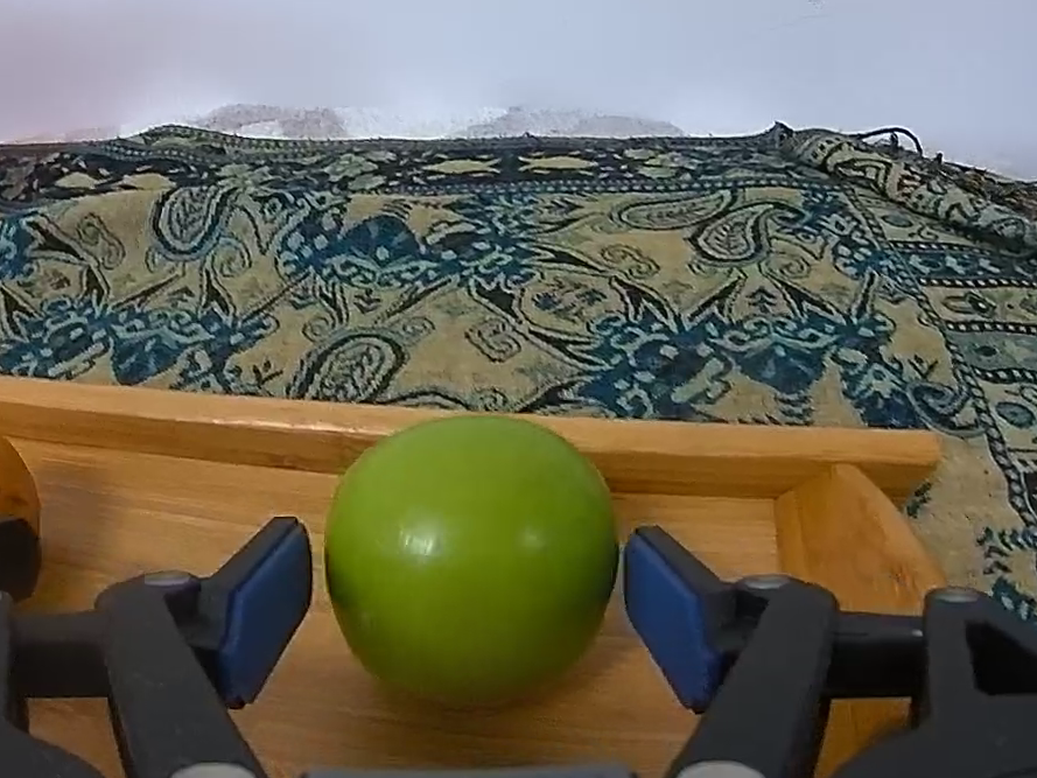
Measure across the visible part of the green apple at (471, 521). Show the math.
Physical size ~ 4.9 cm
Edges: (471, 414), (471, 703)
Apparent size = 703 - 414 = 289 px
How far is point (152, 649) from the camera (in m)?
0.078
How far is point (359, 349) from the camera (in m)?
0.295
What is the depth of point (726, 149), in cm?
44.3
